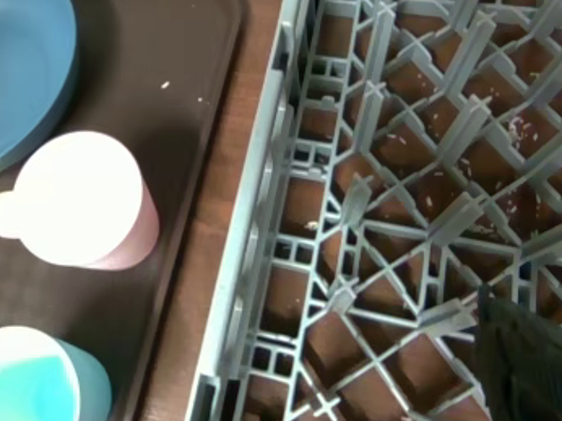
How far to go forward till I'm level with the grey rack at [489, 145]? (in centimetres) Return JSON.
Answer:
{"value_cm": 24.5}
Lateral shift needed to align the end effector with the grey rack? (in centimetres) Return JSON. Count right as positive.
Answer:
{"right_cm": 18.6}
